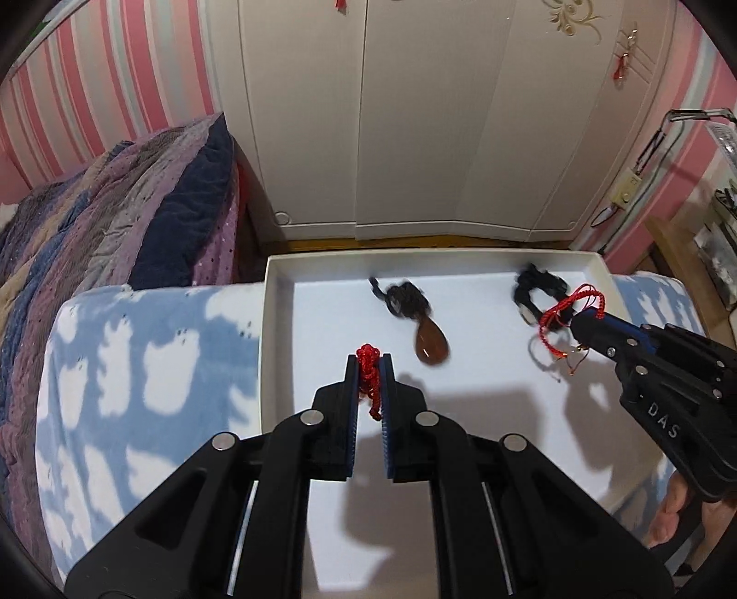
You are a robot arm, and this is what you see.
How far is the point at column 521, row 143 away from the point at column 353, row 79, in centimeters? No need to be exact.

Straight line: 59 cm.

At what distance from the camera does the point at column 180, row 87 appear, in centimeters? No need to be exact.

Close to 87 cm.

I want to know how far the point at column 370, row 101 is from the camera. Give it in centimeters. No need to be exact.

66 cm from the camera.

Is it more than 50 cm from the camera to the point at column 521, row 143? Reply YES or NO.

YES

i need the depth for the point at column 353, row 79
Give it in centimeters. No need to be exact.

Somewhere near 60 cm.

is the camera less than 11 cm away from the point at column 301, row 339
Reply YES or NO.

NO

